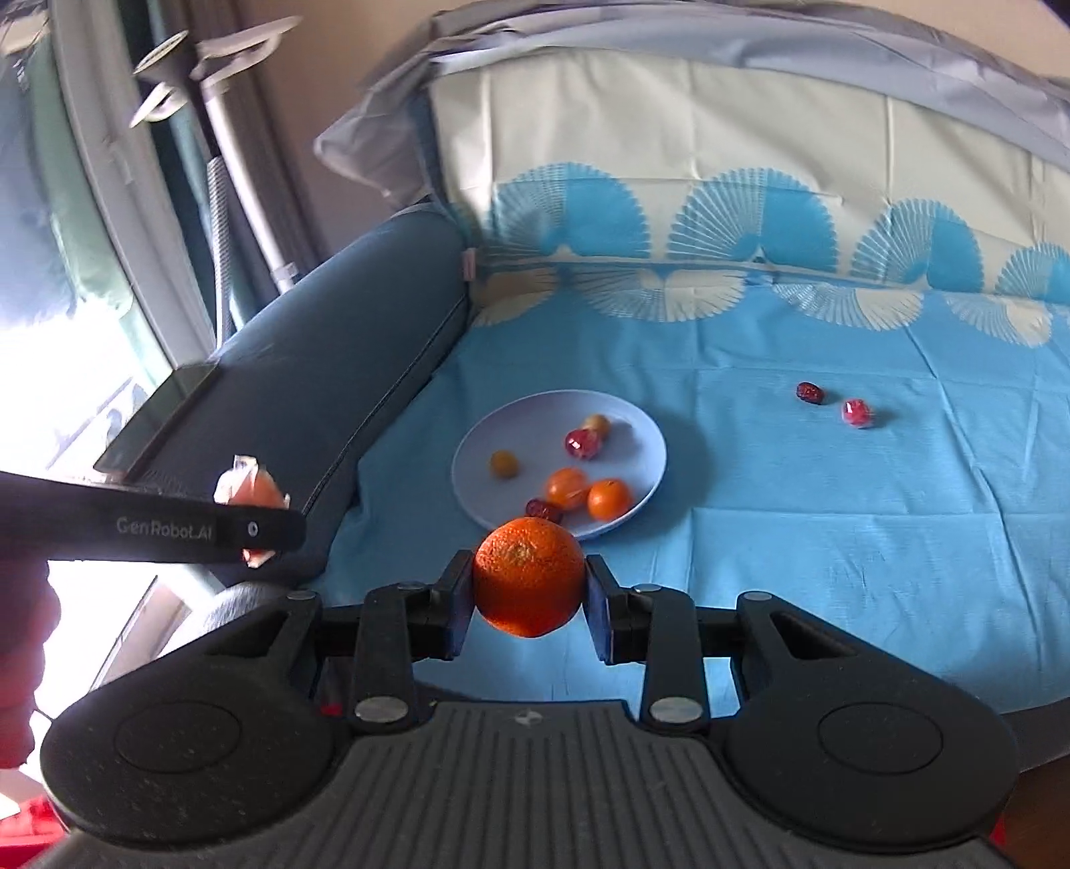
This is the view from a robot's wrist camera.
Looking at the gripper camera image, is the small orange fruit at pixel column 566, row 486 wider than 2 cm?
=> yes
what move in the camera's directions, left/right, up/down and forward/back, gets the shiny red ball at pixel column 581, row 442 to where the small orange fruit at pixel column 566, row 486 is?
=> left by 1.7 cm, down by 3.8 cm, back by 4.7 cm
